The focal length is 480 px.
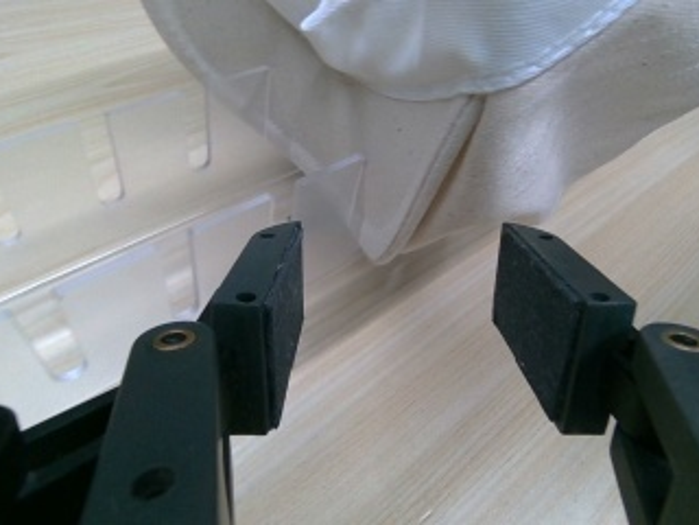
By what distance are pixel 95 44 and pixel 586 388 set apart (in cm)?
34.7

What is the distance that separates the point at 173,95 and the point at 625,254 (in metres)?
0.237

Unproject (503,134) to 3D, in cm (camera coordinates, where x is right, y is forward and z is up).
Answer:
(4.7, 14.1, 3.8)

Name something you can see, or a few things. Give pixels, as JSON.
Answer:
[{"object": "clear plastic rack", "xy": [70, 263]}]

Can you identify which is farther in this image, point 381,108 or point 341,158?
point 341,158

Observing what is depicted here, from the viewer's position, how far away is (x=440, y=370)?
202 millimetres

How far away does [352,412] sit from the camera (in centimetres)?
18.8

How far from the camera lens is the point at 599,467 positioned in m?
0.184

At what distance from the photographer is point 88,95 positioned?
280 mm

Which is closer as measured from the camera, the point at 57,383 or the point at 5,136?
the point at 57,383

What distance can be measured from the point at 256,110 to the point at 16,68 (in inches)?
7.18

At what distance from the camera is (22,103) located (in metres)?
0.270

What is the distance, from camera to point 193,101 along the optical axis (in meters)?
0.192

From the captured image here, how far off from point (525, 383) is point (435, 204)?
0.094 metres

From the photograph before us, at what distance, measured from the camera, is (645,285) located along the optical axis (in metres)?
0.242

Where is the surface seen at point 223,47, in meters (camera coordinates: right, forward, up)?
(-0.050, 0.193, 0.087)

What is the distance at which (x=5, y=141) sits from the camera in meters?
0.158

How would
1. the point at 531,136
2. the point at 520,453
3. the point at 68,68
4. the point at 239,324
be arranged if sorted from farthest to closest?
the point at 68,68 > the point at 520,453 > the point at 531,136 > the point at 239,324
